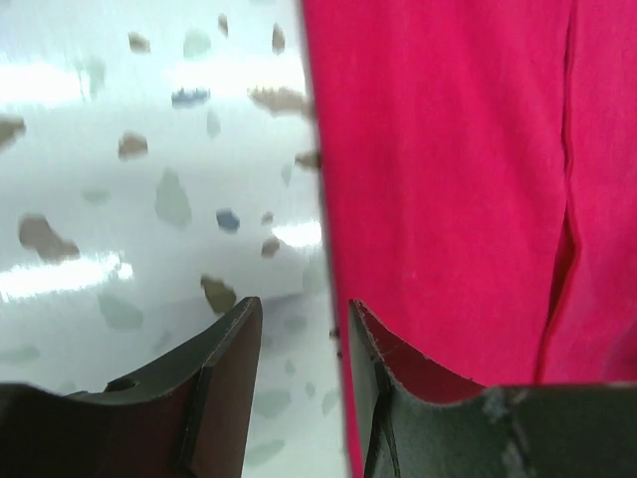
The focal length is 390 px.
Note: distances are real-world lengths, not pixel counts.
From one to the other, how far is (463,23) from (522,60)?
3.8 centimetres

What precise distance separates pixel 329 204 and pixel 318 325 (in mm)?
55

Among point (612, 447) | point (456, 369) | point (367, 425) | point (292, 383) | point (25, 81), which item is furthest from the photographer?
point (456, 369)

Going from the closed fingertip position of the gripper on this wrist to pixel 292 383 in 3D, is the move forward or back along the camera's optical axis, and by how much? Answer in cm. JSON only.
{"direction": "forward", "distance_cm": 3.0}

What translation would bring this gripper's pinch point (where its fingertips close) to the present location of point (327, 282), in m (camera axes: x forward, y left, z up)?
(0.025, -0.010, 0.007)

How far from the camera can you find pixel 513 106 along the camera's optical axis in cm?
18.4

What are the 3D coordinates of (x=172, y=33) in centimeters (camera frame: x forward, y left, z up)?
(13.2, 5.2, 7.2)

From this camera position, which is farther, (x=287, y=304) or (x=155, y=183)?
(x=287, y=304)

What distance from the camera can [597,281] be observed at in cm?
23.4

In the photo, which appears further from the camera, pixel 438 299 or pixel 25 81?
pixel 438 299

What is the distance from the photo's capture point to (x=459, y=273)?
0.194 meters

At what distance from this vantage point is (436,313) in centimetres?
19.5

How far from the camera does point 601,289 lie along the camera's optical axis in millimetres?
237

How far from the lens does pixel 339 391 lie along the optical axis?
0.618 feet

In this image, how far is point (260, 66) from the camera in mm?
144

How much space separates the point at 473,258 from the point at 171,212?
0.143m

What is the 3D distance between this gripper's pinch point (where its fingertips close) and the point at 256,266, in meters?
0.027

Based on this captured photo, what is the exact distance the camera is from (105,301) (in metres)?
0.142

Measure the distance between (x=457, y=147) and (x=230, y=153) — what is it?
0.103 metres

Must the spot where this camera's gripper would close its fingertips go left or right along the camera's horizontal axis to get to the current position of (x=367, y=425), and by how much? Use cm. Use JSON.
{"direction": "right", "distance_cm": 1.8}

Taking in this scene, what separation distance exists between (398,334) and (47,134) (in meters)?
0.163

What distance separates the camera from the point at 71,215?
0.435ft

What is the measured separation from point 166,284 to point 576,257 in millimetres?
215

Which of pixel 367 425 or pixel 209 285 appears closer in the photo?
pixel 367 425

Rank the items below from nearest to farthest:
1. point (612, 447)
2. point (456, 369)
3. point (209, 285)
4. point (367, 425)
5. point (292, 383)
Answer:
point (612, 447) < point (367, 425) < point (209, 285) < point (292, 383) < point (456, 369)

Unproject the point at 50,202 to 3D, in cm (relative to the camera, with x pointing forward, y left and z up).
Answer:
(12.9, 9.3, 1.3)

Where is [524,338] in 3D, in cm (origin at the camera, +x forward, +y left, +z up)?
(22.2, -11.5, -5.5)
